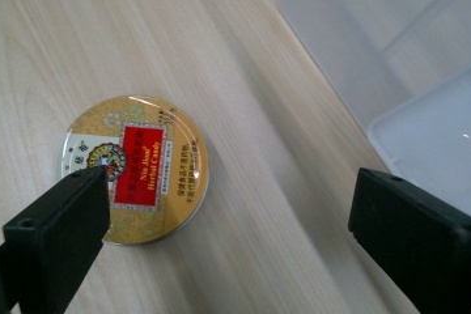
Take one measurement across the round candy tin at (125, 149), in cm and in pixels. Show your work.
True size ≈ 6.9 cm
Opposite edges: (95, 106), (180, 225)
Size in pixels = √((180 - 95)² + (225 - 106)²) = 146 px
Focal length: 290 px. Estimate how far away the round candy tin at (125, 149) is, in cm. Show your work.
Depth = focal length × true size / size in pixels = 290 × 6.9 / 146 = 13.7 cm
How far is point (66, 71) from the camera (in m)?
0.166
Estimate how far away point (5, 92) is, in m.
0.161
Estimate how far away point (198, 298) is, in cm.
13.7
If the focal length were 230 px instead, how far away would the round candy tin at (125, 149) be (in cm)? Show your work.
Depth = focal length × true size / size in pixels = 230 × 6.9 / 146 = 10.9 cm
